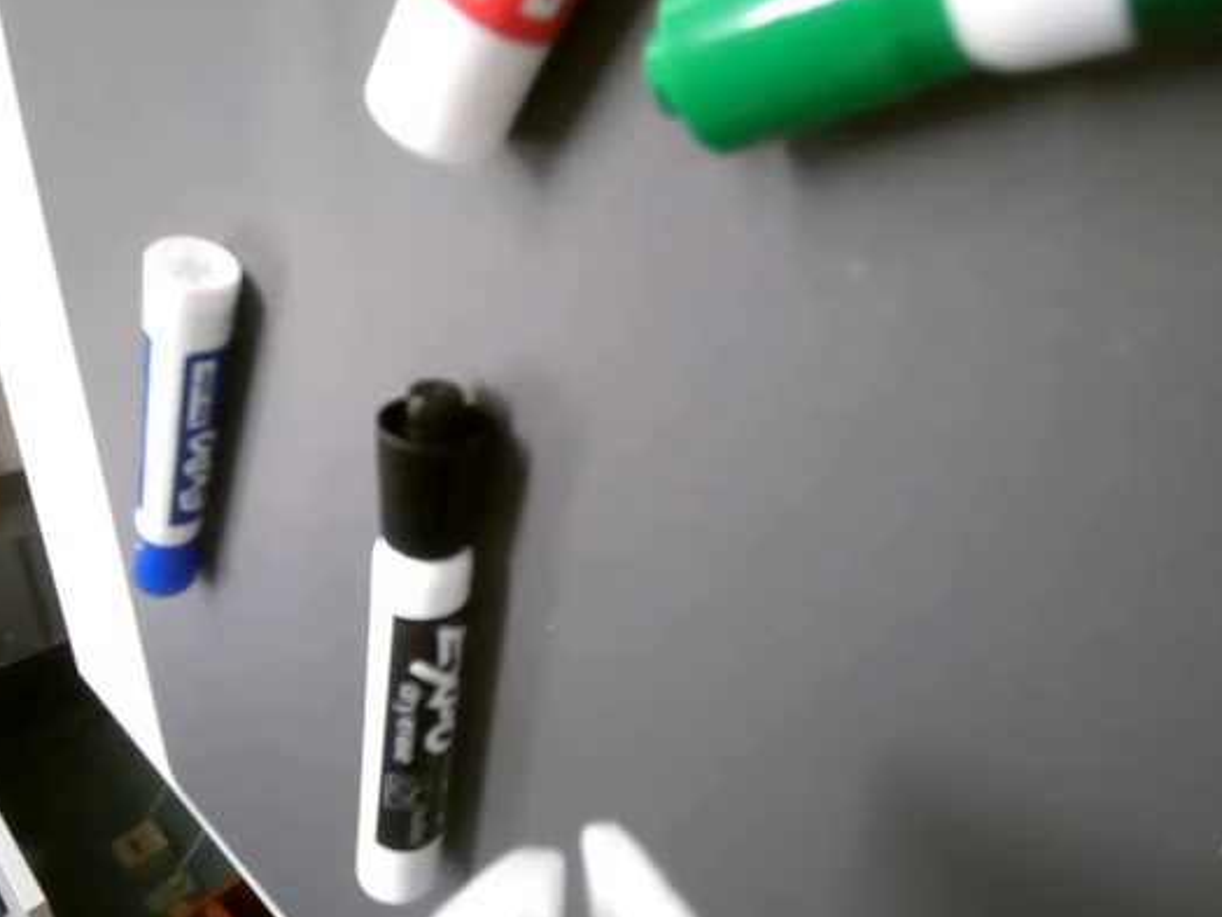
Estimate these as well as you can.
spatial distance the blue marker near [185, 416] to the black marker near [425, 652]: 94 millimeters
